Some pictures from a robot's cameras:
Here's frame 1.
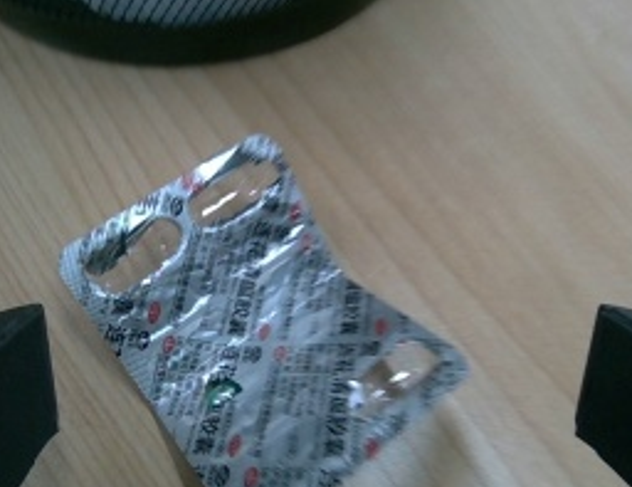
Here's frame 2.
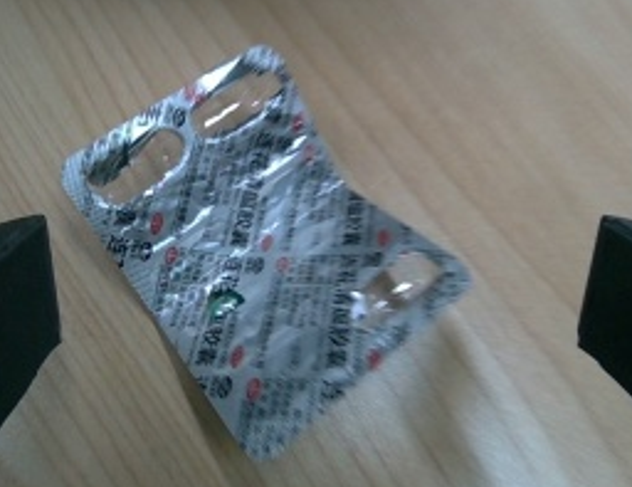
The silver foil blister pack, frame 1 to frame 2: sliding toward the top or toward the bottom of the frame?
Toward the top.
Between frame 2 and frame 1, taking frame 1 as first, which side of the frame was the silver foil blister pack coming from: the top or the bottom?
The bottom.
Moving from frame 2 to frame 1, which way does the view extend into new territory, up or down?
Up.
